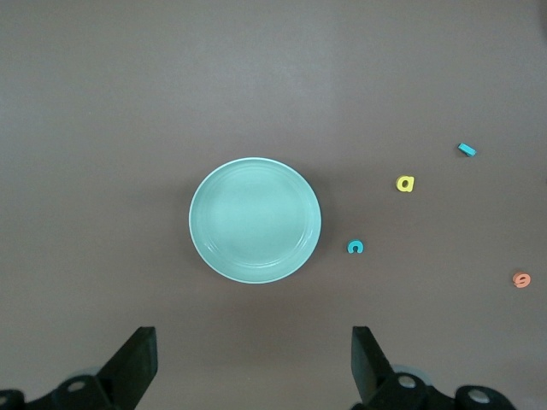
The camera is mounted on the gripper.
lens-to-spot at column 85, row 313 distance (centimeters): 55
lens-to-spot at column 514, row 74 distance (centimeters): 48
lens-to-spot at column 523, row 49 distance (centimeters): 47
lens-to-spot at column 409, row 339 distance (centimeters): 58
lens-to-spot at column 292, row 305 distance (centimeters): 56
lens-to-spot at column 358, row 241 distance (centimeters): 53
